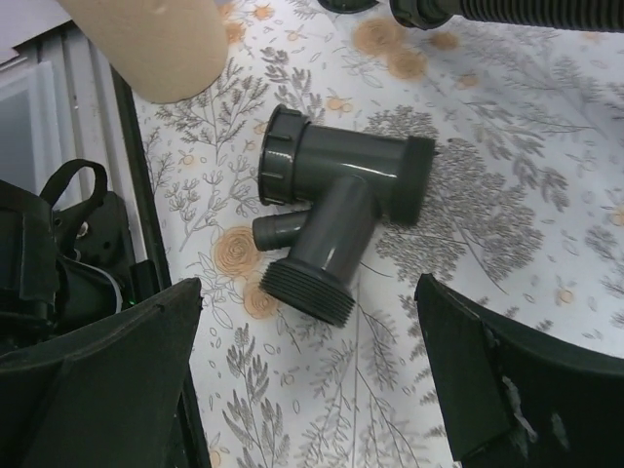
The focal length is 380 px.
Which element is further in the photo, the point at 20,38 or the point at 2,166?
the point at 20,38

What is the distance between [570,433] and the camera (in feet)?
0.203

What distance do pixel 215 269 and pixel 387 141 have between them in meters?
0.150

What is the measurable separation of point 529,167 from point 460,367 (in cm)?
21.2

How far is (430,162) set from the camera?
220 millimetres

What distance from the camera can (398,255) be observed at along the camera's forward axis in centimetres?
25.9

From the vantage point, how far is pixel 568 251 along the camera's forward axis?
0.790ft

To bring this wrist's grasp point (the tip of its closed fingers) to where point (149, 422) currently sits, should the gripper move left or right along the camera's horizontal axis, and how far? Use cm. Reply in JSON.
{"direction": "left", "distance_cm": 4.3}

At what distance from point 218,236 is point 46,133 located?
0.730ft

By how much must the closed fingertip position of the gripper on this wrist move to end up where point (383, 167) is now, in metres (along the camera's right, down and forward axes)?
(0.044, -0.061, 0.077)

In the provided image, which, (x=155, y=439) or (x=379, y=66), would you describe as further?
(x=379, y=66)

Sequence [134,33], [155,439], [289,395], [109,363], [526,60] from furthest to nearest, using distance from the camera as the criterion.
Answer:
1. [526,60]
2. [134,33]
3. [289,395]
4. [155,439]
5. [109,363]

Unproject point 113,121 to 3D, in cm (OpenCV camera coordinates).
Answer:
(-18.5, -10.9, 35.4)

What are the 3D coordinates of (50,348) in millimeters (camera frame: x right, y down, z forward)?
(-56, 24, 81)

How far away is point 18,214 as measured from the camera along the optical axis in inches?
7.09

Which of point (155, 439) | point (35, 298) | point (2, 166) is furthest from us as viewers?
point (2, 166)

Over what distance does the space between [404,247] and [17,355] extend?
8.73 inches

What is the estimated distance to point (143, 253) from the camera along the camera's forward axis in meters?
0.299

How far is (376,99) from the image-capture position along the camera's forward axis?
12.09 inches

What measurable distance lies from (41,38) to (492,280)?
50.8 centimetres

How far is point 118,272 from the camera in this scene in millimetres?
287

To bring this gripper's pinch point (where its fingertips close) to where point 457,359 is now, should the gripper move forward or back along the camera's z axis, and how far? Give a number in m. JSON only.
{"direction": "back", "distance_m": 0.041}

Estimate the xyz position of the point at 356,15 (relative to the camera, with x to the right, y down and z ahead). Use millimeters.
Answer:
(40, -202, 343)

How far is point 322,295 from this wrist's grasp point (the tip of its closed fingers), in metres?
0.063

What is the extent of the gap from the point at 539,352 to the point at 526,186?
217 millimetres

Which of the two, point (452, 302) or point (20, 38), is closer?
point (452, 302)

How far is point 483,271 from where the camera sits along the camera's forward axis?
0.807 feet
